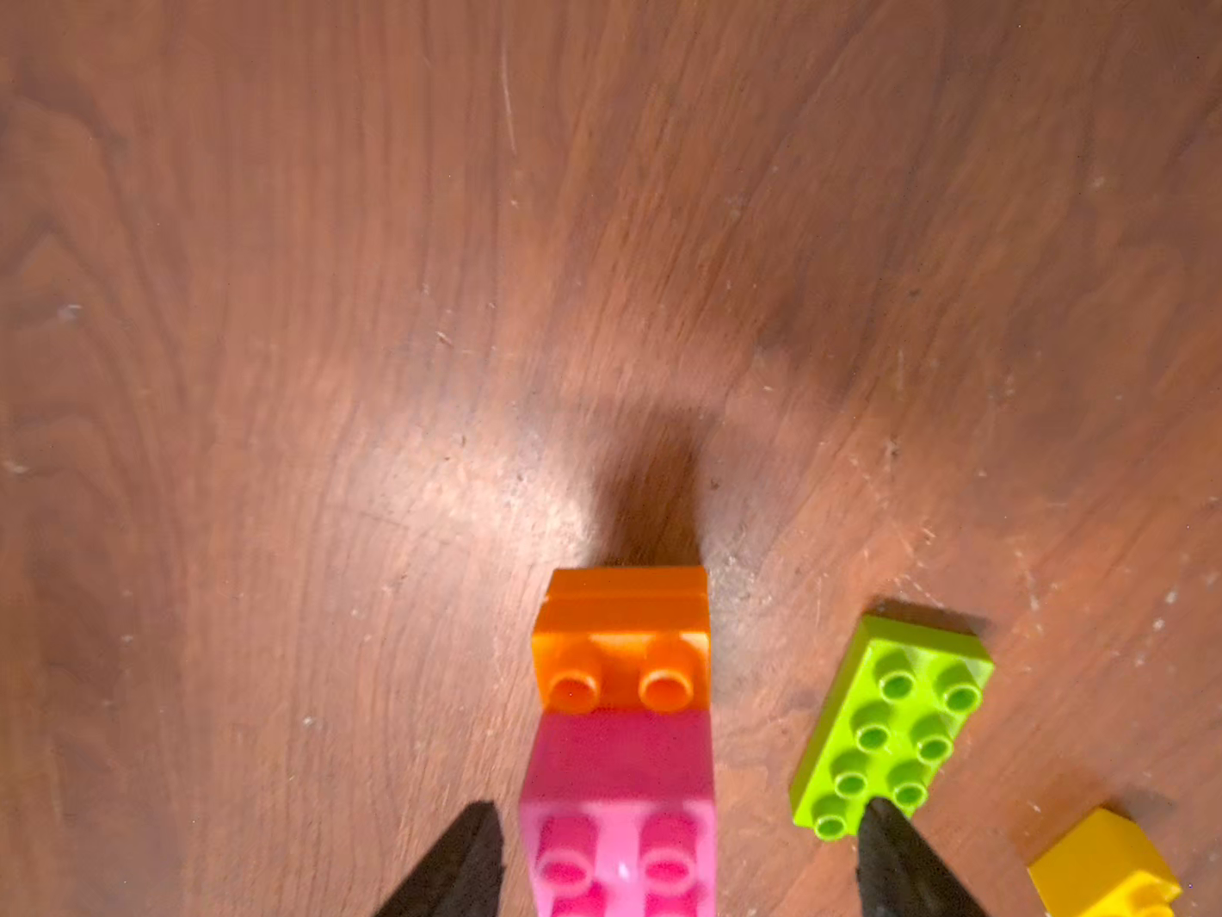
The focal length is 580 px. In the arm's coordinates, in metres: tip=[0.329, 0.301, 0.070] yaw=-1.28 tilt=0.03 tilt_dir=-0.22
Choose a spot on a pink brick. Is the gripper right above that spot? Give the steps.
Pink brick: at (618, 832)
Where the gripper would land: (689, 838)
Offset right in the image ≈ -0.012 m
Offset up in the image ≈ 0.002 m
Image right, in the arm's axes = (cos(yaw), sin(yaw)) = (cos(-1.28), sin(-1.28)) = (0.287, -0.958)
Image up, in the arm's axes = (-sin(yaw), cos(yaw)) = (0.958, 0.287)
Move = offset right × image right + offset up × image up = -0.012 × (0.287, -0.958) + 0.002 × (0.958, 0.287) = (-0.002, 0.012) m
New position = tip + move = (0.329, 0.301) + (-0.002, 0.012) = (0.327, 0.313) m
Distance to move = √((-0.002)² + 0.012²) = 0.012 m
Lined up (within 0.02 m)? 0.012 < 0.02, so yes
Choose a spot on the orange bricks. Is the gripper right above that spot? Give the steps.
Orange bricks: at (620, 640)
Where the gripper would land: (689, 838)
Offset right in the image ≈ -0.012 m
Offset up in the image ≈ 0.023 m
Image right, in the arm's axes = (cos(yaw), sin(yaw)) = (cos(-1.28), sin(-1.28)) = (0.287, -0.958)
Image up, in the arm's axes = (-sin(yaw), cos(yaw)) = (0.958, 0.287)
Move = offset right × image right + offset up × image up = -0.012 × (0.287, -0.958) + 0.023 × (0.958, 0.287) = (0.019, 0.018) m
New position = tip + move = (0.329, 0.301) + (0.019, 0.018) = (0.348, 0.319) m
Distance to move = √(0.019² + 0.018²) = 0.026 m
Lined up (within 0.02 m)? 0.026 ≥ 0.02, so no
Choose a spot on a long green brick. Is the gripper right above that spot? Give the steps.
Long green brick: at (895, 724)
Where the gripper would land: (689, 838)
Offset right in the image ≈ 0.053 m
Offset up in the image ≈ -0.022 m (as if seen from straight overhead; perspective puts the point's pixel above the landing spot)
Image right, in the arm's axes = (cos(yaw), sin(yaw)) = (cos(-1.28), sin(-1.28)) = (0.287, -0.958)
Image up, in the arm's axes = (-sin(yaw), cos(yaw)) = (0.958, 0.287)
Move = offset right × image right + offset up × image up = 0.053 × (0.287, -0.958) + (-0.022) × (0.958, 0.287) = (-0.006, -0.057) m
New position = tip + move = (0.329, 0.301) + (-0.006, -0.057) = (0.323, 0.244) m
Distance to move = √((-0.006)² + (-0.057)²) = 0.057 m
Lined up (within 0.02 m)? 0.057 ≥ 0.02, so no
